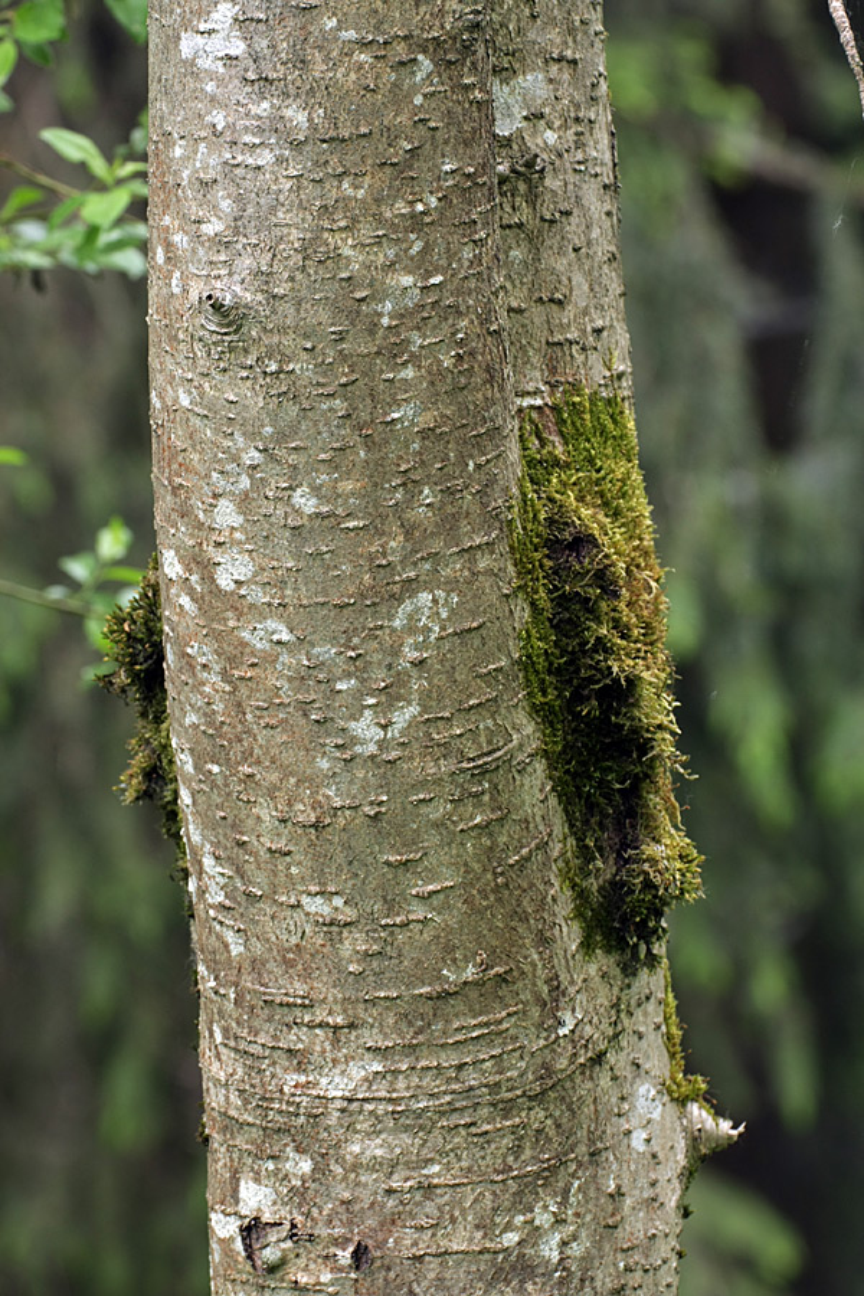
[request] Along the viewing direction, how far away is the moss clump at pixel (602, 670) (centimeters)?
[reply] 79.2 cm
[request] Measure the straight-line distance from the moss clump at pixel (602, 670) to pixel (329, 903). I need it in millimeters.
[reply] 155 mm
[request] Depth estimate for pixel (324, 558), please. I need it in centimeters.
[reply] 71.8 cm
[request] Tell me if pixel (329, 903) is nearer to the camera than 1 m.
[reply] yes
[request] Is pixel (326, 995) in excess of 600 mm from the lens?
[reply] yes
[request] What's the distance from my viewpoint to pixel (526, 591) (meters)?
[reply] 0.761 m
